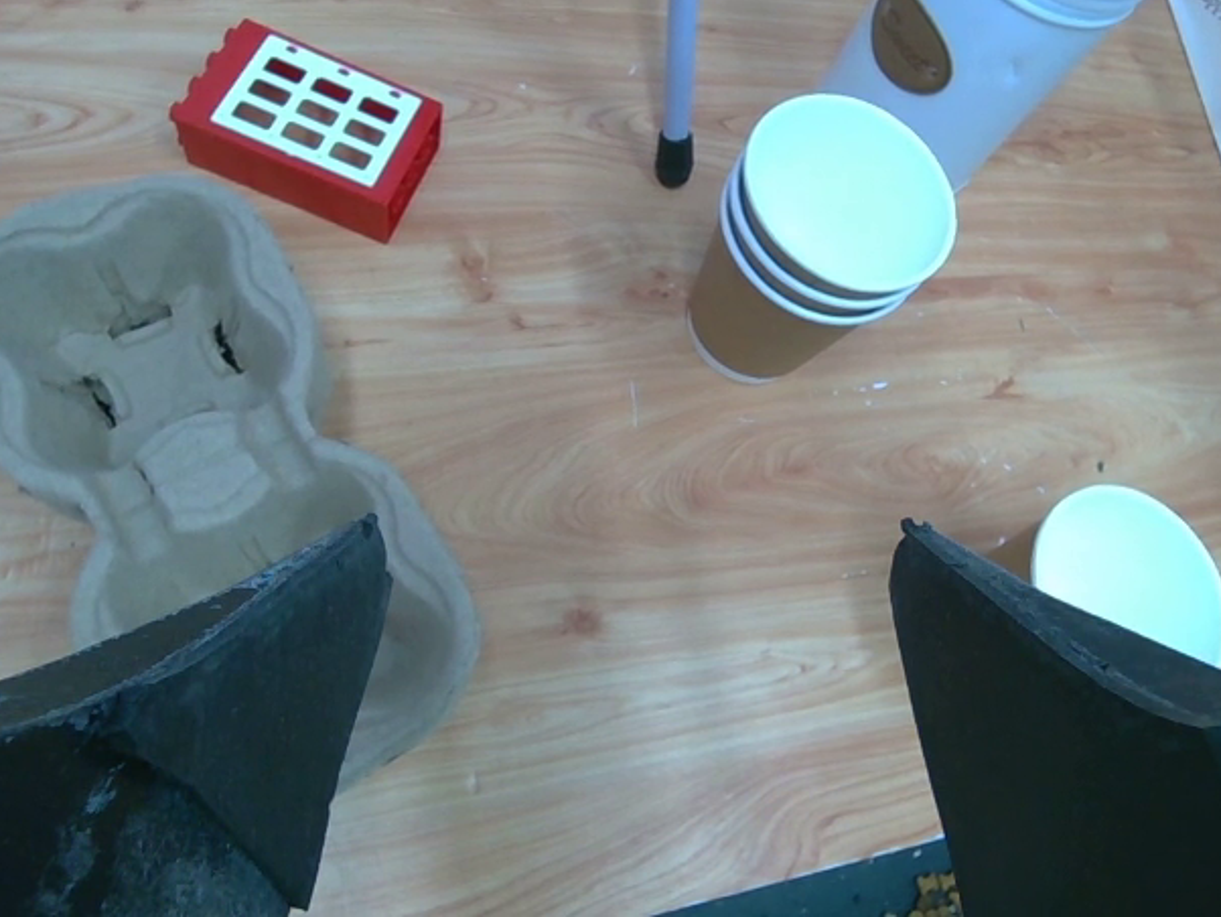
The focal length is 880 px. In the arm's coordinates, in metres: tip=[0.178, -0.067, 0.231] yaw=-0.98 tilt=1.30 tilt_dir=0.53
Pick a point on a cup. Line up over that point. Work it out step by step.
Cup: at (830, 242)
Where the gripper would land: (503, 695)
Gap right in the picture ~ 0.097 m
Gap up in the picture ~ 0.154 m
Picture right, in the arm's axes = (cos(yaw), sin(yaw)) = (cos(-0.98), sin(-0.98)) = (0.557, -0.830)
Picture up, in the arm's axes = (-sin(yaw), cos(yaw)) = (0.830, 0.557)
Move = gap right * picture right + gap up * picture up = 0.097 * (0.557, -0.830) + 0.154 * (0.830, 0.557) = (0.182, 0.005) m
Goal = tip + move = (0.178, -0.067) + (0.182, 0.005) = (0.360, -0.062) m
Distance to move = sqrt(0.182**2 + 0.005**2) = 0.182 m
Already lined up (within 0.02 m)? 0.182 >= 0.02, so no
